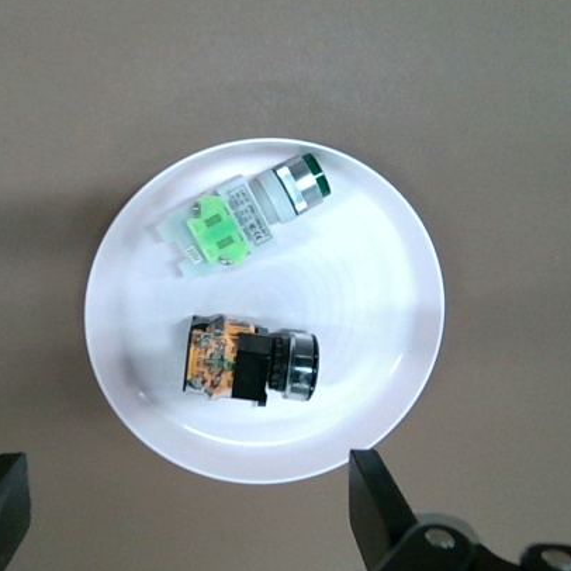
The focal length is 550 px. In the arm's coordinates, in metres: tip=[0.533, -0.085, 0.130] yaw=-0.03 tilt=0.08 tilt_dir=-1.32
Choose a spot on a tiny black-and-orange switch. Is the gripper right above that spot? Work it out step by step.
Tiny black-and-orange switch: pixel (246, 363)
Going straight down, the gripper lands at: (194, 339)
Offset right in the picture ≈ 0.025 m
Offset up in the picture ≈ -0.011 m
Picture right, in the arm's axes = (cos(yaw), sin(yaw)) = (cos(-0.03), sin(-0.03)) = (1.000, -0.030)
Picture up, in the arm's axes = (-sin(yaw), cos(yaw)) = (0.030, 1.000)
Move = offset right × picture right + offset up × picture up = 0.025 × (1.000, -0.030) + (-0.011) × (0.030, 1.000) = (0.025, -0.012) m
Goal = tip + move = (0.533, -0.085) + (0.025, -0.012) = (0.558, -0.097) m
Distance to move = √(0.025² + (-0.012)²) = 0.028 m
Lined up (within 0.02 m)? 0.028 ≥ 0.02, so no
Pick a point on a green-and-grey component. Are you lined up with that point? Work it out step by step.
Green-and-grey component: pixel (244, 218)
Going straight down, the gripper lands at: (194, 339)
Offset right in the picture ≈ 0.024 m
Offset up in the picture ≈ 0.061 m
Picture right, in the arm's axes = (cos(yaw), sin(yaw)) = (cos(-0.03), sin(-0.03)) = (1.000, -0.030)
Picture up, in the arm's axes = (-sin(yaw), cos(yaw)) = (0.030, 1.000)
Move = offset right × picture right + offset up × picture up = 0.024 × (1.000, -0.030) + 0.061 × (0.030, 1.000) = (0.026, 0.060) m
Goal = tip + move = (0.533, -0.085) + (0.026, 0.060) = (0.559, -0.025) m
Distance to move = √(0.026² + 0.060²) = 0.065 m
Lined up (within 0.02 m)? 0.065 ≥ 0.02, so no
